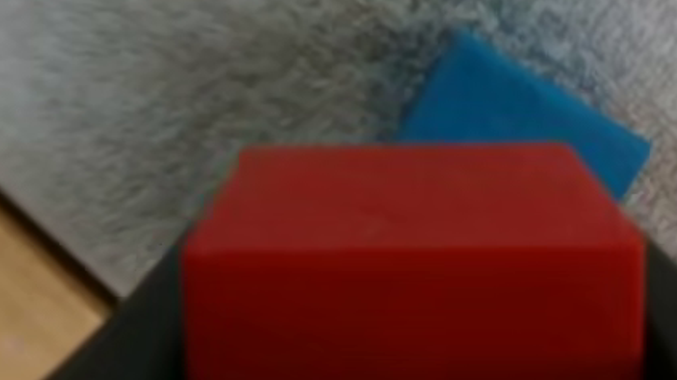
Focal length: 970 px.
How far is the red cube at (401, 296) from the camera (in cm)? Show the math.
True size ≈ 4.2 cm
Edge pixels: (185, 296), (644, 296)
Size in pixels = 644 - 185 = 459 px
Depth = focal length · true size / size in pixels = 970 · 4.2 / 459 = 8.9 cm
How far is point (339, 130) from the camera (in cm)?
21.8
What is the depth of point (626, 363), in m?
0.092
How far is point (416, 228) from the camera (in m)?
0.094
